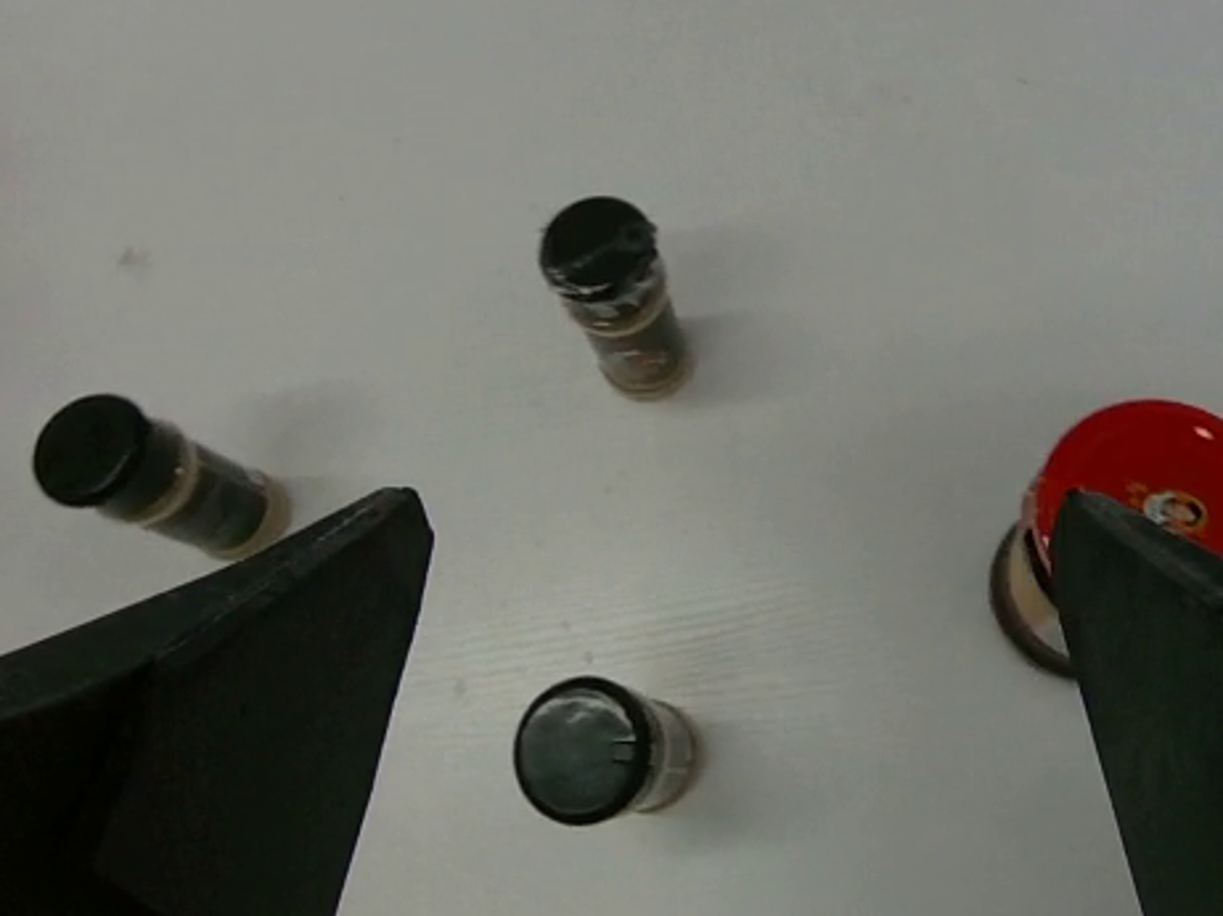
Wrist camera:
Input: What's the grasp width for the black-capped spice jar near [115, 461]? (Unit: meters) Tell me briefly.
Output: Best guess: 0.037 m.
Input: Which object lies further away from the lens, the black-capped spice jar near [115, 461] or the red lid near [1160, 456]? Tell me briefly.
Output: The black-capped spice jar, it's more distant.
